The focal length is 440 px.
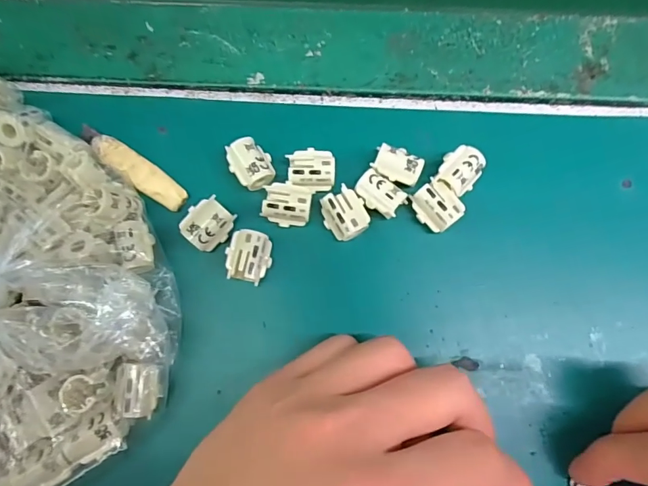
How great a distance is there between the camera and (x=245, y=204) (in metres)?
0.207

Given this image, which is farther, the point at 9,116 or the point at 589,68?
the point at 589,68

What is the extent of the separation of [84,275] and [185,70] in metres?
0.116

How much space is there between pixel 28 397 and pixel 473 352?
188mm

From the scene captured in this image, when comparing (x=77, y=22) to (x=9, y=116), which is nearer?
(x=9, y=116)

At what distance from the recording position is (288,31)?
9.02 inches

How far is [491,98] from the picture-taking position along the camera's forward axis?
8.76 inches

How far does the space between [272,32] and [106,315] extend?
0.527 ft

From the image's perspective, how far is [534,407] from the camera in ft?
0.631

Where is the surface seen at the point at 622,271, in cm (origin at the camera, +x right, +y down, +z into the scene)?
(14.1, 1.3, 20.8)

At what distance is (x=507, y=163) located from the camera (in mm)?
210

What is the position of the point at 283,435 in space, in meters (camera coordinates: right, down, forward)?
(-0.013, 0.062, 0.141)

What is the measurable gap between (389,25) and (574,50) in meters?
0.096

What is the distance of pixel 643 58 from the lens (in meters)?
0.225

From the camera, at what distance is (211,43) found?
0.748 feet

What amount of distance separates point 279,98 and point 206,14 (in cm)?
6.0

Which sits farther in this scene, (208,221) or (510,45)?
(510,45)

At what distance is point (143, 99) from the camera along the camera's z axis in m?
0.221

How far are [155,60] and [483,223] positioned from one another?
184mm

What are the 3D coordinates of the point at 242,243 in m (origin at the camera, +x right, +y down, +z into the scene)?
(-0.036, 0.000, 0.194)

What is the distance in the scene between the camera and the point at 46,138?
196 mm
